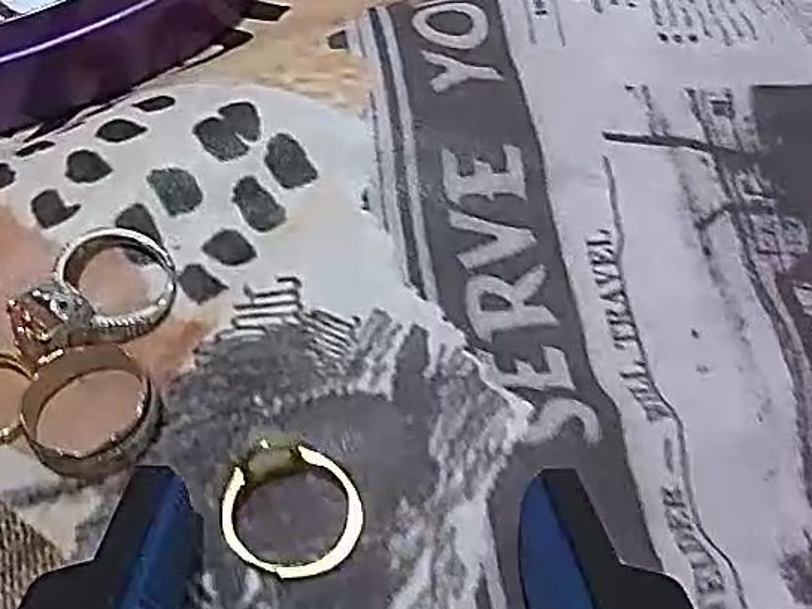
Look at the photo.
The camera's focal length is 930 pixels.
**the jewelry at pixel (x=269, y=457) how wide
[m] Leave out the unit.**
0.020

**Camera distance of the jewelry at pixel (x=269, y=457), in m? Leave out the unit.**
0.129

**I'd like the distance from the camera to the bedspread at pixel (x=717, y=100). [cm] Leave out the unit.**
18.8

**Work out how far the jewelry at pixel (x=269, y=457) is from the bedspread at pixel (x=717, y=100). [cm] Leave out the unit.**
12.7

